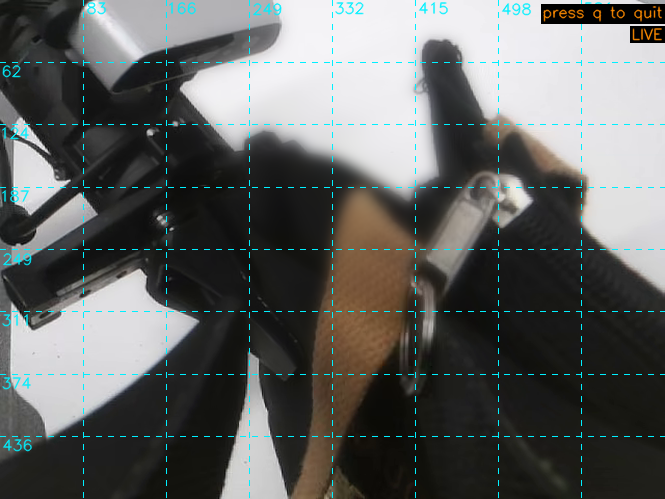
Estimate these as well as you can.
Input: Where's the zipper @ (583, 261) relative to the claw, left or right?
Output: I'm going with right.
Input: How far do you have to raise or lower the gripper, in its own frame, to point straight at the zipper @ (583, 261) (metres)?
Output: 0.022 meters up in the tool frame.
